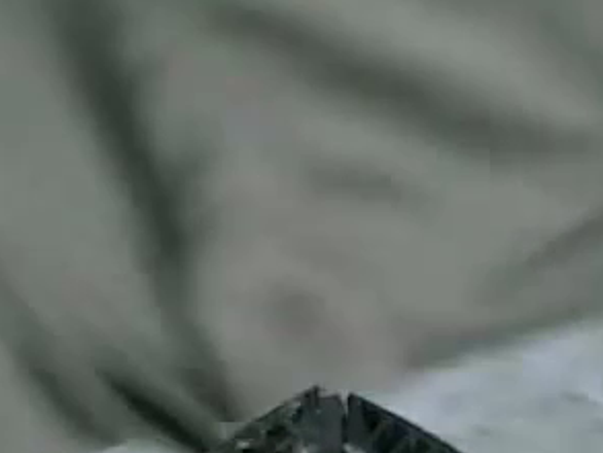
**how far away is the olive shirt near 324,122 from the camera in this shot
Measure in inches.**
Its depth is about 8.0in.

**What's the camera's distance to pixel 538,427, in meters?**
0.233m from the camera.

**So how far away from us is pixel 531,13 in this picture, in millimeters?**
Its depth is about 205mm.

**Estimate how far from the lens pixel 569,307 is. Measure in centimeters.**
Roughly 22.4cm.

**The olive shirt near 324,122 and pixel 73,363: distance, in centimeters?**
My estimate is 7.5cm.

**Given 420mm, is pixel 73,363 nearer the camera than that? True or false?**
True

